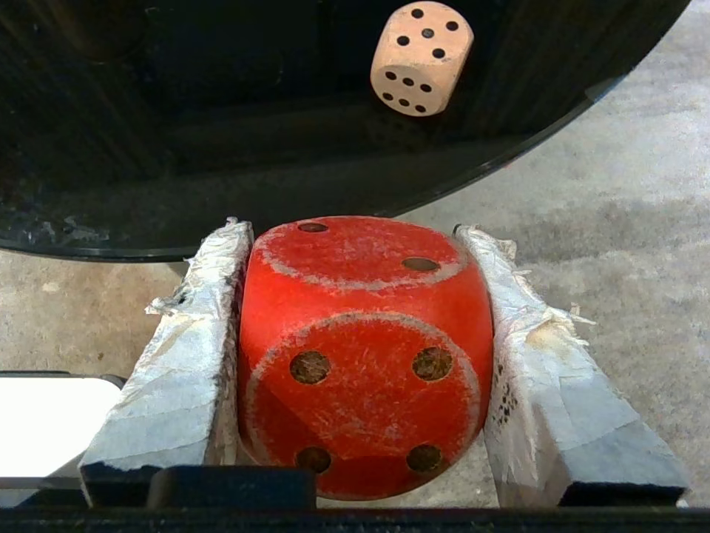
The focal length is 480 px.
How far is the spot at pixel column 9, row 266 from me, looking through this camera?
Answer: Approximately 72 centimeters.
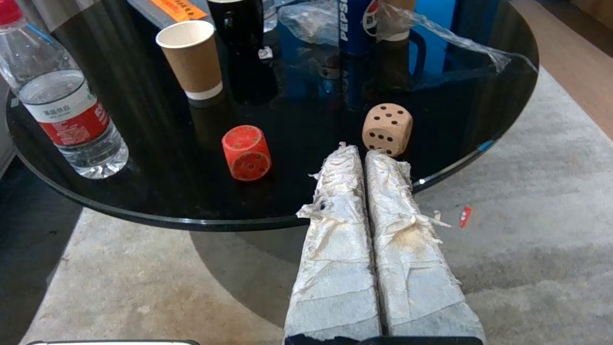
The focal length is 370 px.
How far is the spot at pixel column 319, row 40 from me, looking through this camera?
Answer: Approximately 68 centimeters.
